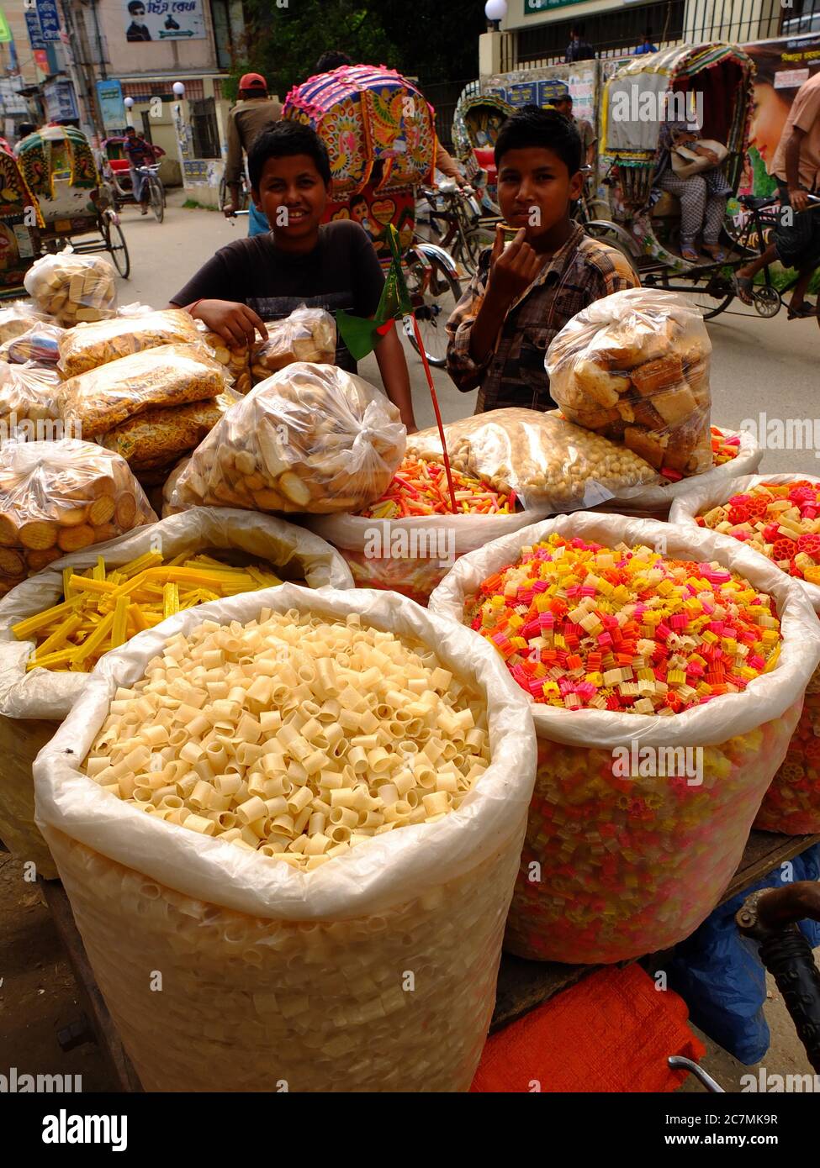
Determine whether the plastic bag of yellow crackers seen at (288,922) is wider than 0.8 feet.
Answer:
yes
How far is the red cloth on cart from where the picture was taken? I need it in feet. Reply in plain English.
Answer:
That's 4.0 feet.
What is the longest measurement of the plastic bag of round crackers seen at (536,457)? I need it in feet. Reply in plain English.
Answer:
It's about 1.2 feet long.
